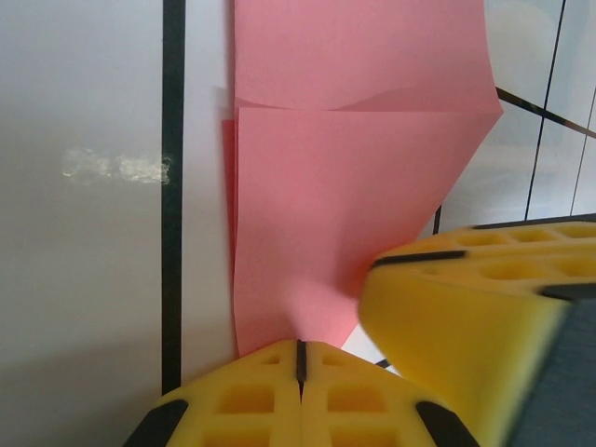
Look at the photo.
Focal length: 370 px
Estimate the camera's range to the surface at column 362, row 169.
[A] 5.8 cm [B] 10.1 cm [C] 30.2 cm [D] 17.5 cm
B
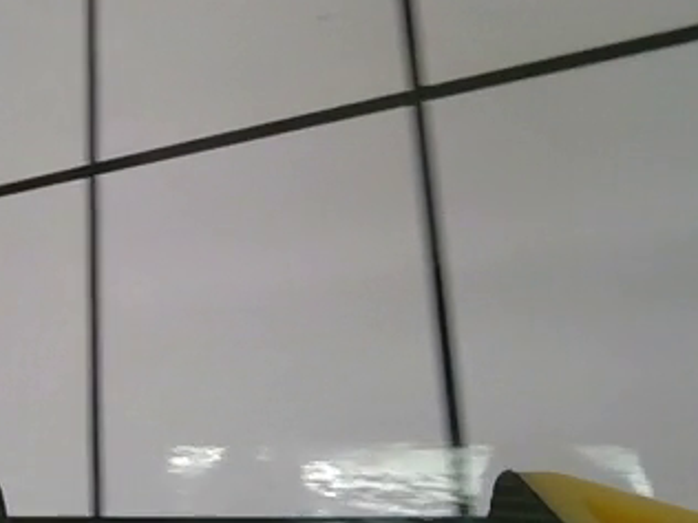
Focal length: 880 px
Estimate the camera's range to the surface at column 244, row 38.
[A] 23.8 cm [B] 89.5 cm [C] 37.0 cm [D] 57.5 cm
A
